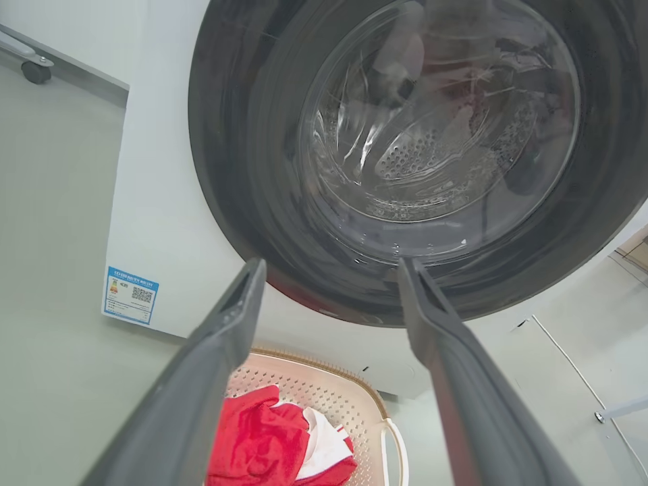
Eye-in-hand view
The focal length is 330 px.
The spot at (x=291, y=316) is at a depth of 49.3 centimetres.
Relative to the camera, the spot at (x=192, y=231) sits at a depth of 40.9 centimetres.
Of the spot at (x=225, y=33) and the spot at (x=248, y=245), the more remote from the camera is the spot at (x=248, y=245).
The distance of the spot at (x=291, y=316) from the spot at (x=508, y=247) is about 31.5 centimetres.
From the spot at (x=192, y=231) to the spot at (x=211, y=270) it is 6.3 centimetres.
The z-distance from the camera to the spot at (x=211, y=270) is 44.5 centimetres.
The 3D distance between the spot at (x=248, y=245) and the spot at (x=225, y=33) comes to 21.0 centimetres.
